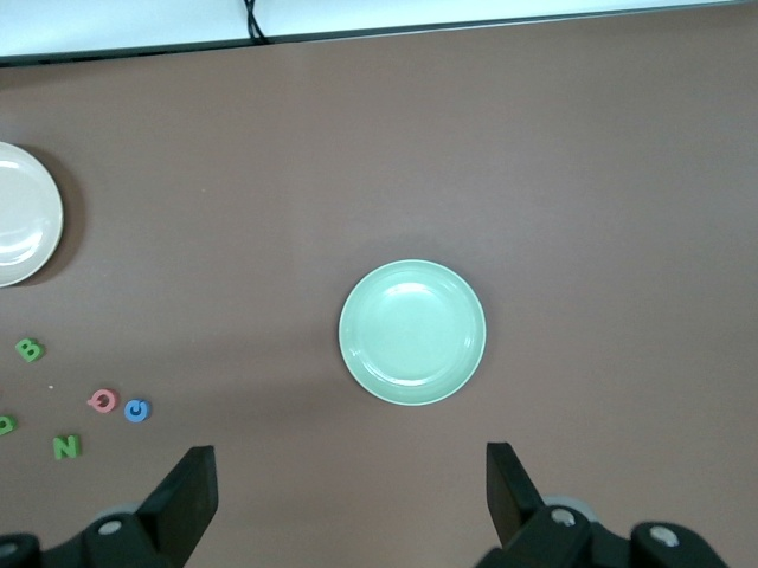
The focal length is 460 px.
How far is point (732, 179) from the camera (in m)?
0.634
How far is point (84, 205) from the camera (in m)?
0.637
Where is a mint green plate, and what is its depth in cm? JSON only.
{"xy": [411, 322], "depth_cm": 63.8}
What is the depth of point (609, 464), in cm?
64.6
